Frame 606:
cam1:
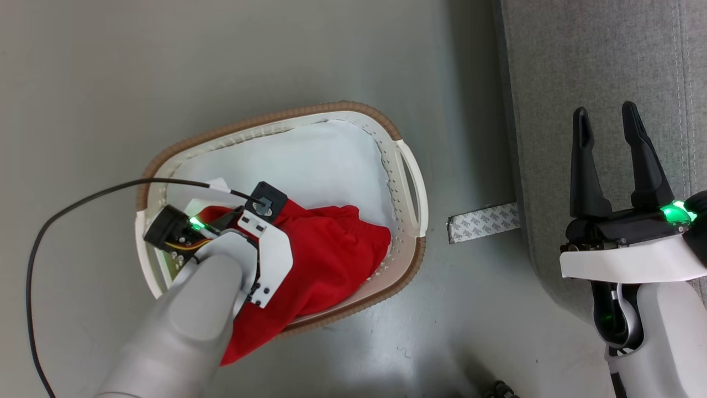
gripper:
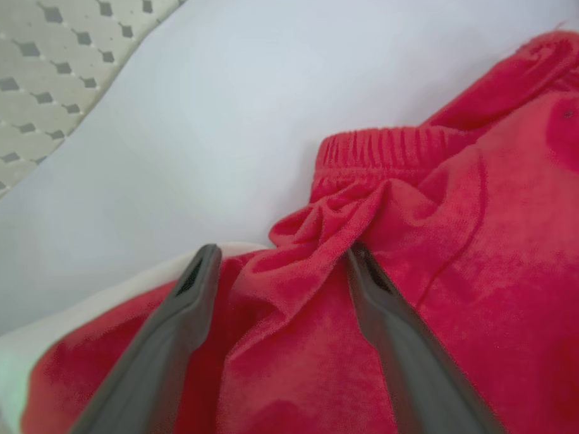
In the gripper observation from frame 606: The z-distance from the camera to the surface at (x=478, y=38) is 136 millimeters.
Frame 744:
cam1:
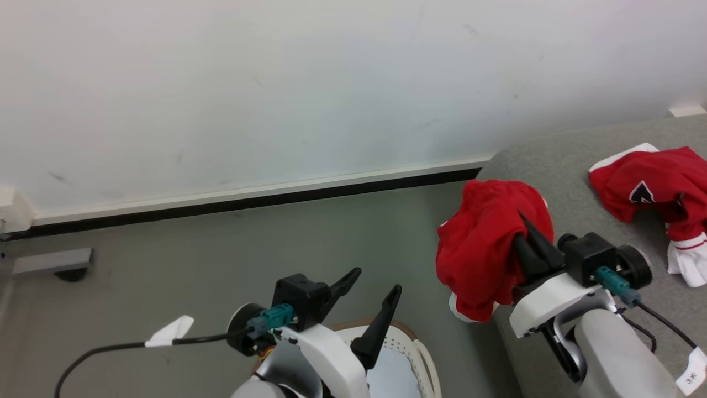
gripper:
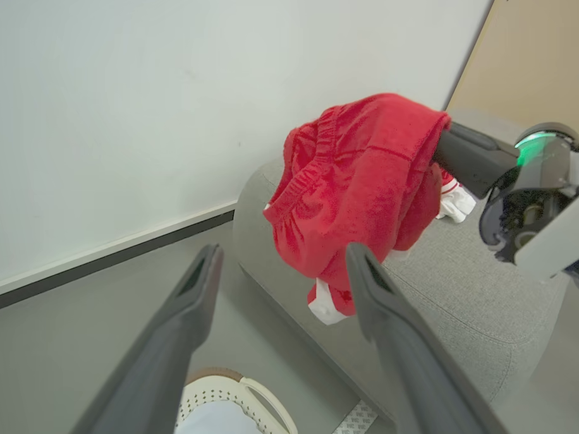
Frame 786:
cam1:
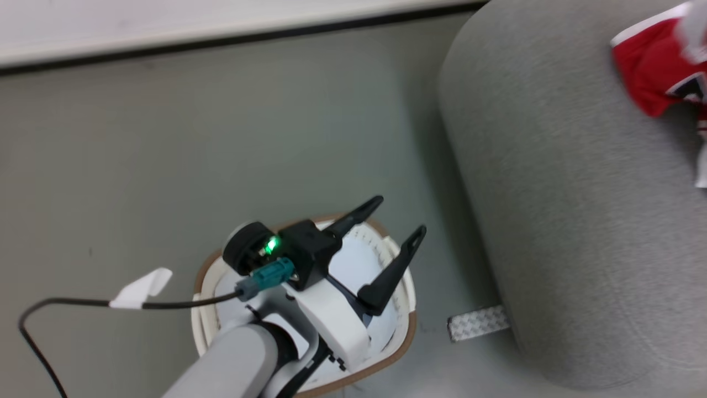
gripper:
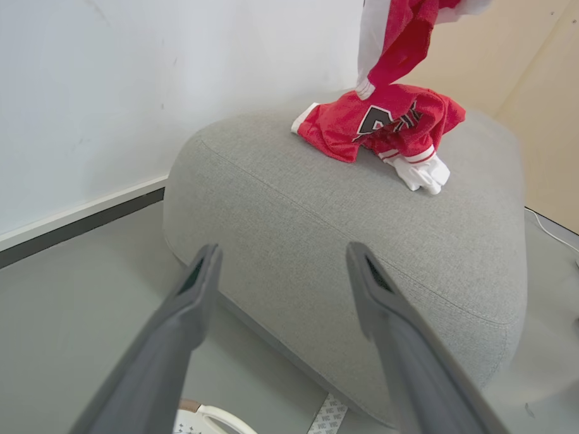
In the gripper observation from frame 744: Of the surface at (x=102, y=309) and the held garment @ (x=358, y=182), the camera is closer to the held garment @ (x=358, y=182).
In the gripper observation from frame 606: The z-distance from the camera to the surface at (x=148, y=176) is 136 millimeters.
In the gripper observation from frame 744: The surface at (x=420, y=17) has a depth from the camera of 1108 millimeters.
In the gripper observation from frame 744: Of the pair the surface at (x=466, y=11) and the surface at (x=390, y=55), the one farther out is the surface at (x=466, y=11).
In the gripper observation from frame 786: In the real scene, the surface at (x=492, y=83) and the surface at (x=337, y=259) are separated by 1543 millimeters, point to point.
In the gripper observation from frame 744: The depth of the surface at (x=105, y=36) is 519 millimeters.
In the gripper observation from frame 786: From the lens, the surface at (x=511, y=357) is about 371 millimeters away.
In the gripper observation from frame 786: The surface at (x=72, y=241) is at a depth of 642 millimeters.
